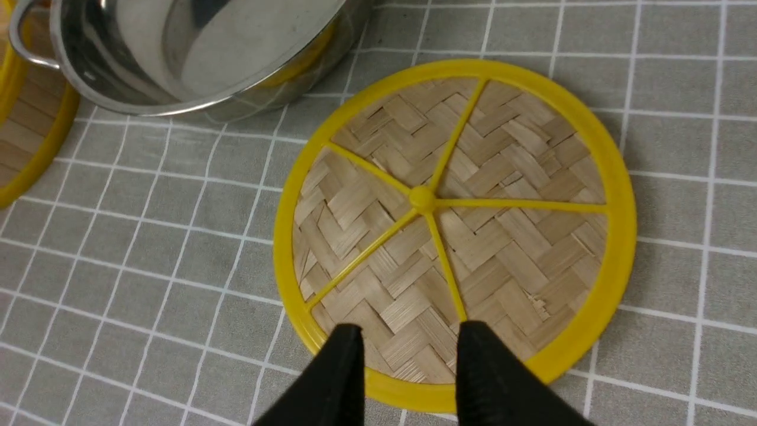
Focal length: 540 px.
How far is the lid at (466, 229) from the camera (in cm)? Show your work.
True span ~ 22.3 cm
Edge pixels: (278, 287), (630, 179)
Span in the image = sqrt((630 - 278)**2 + (287 - 179)**2) = 368 px
Depth = focal length * true span / span in the image = 540 * 22.3 / 368 = 32.7 cm
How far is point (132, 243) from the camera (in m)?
0.423
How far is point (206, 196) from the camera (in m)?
0.414
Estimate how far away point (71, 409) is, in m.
0.392
